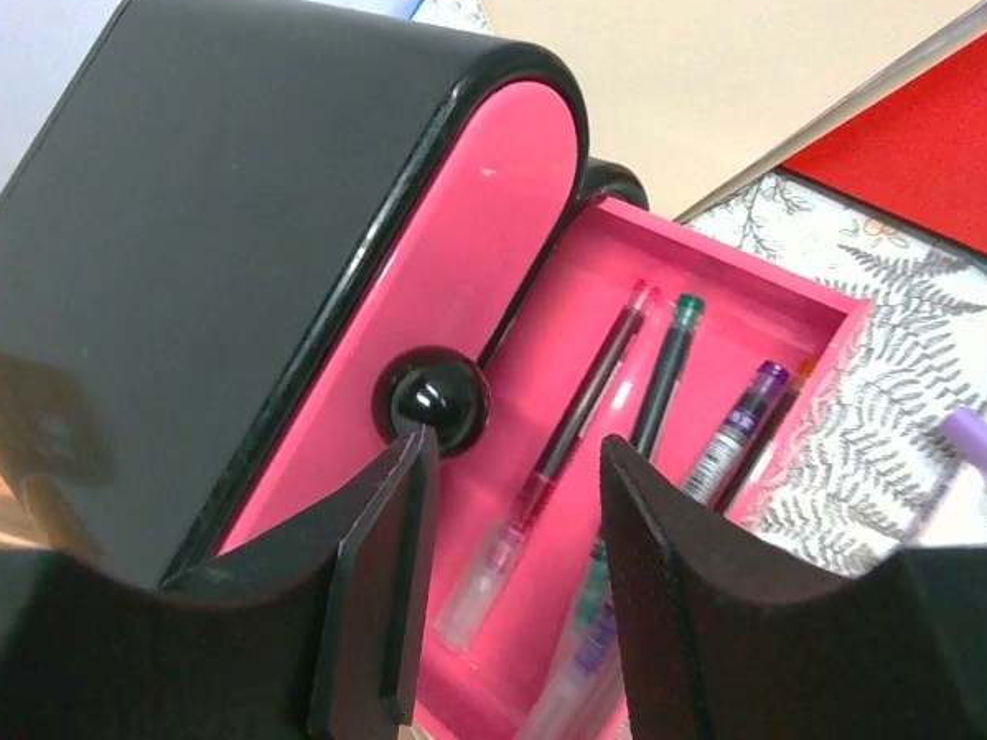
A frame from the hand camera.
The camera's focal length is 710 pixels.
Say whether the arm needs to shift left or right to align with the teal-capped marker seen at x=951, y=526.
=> Right.
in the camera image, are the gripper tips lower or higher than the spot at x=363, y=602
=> Higher.
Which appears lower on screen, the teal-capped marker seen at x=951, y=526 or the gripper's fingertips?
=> The teal-capped marker seen at x=951, y=526.
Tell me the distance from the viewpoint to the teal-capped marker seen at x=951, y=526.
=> 24.4 centimeters.
